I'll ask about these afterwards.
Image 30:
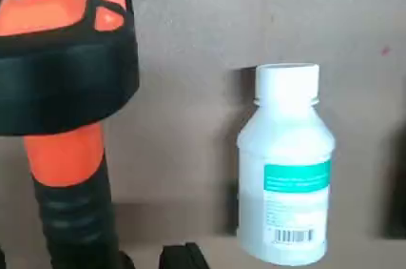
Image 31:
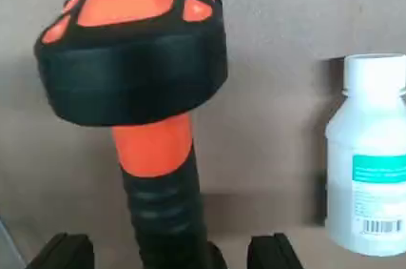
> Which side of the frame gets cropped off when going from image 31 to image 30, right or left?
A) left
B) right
A
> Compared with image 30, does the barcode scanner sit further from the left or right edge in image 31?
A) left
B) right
A
